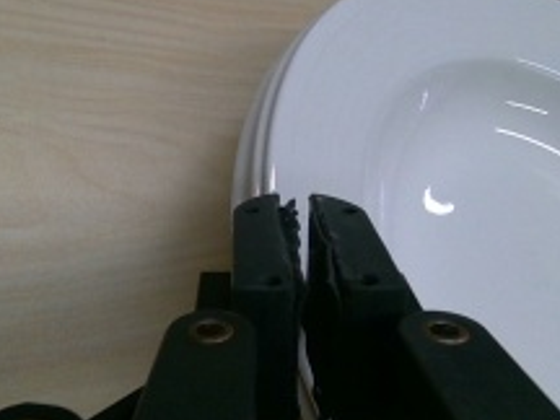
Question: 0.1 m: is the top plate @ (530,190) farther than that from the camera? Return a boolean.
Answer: True

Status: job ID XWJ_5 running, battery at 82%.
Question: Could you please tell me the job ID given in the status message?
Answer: XWJ_5

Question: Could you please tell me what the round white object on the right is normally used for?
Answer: It is normally used for serving or holding food.

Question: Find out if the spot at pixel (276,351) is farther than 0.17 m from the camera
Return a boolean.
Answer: False

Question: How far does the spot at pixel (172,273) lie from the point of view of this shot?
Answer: 0.15 m.

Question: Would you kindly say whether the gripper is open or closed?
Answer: Nearly closed, with a narrow gap

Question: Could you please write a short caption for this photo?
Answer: A black robot gripper reaches over the edge of stacked white plates on a light wood-grain surface.

